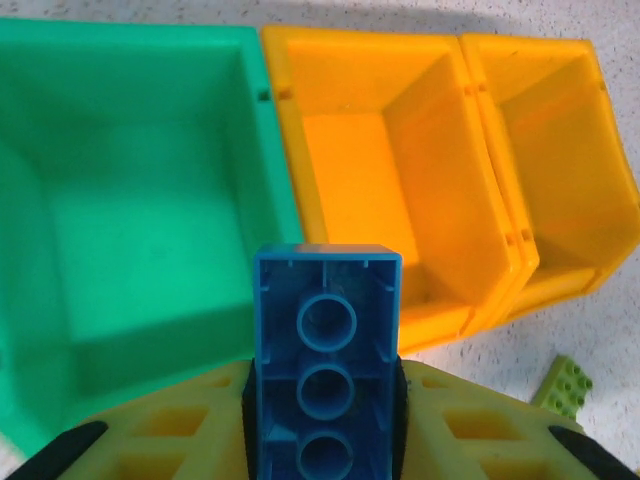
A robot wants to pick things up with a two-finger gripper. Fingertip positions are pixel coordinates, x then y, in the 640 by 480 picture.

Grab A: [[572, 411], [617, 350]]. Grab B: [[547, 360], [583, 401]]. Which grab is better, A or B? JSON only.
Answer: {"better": "B", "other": "finger_hits_object"}

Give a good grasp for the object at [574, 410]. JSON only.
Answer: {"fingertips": [[539, 350], [587, 416]]}

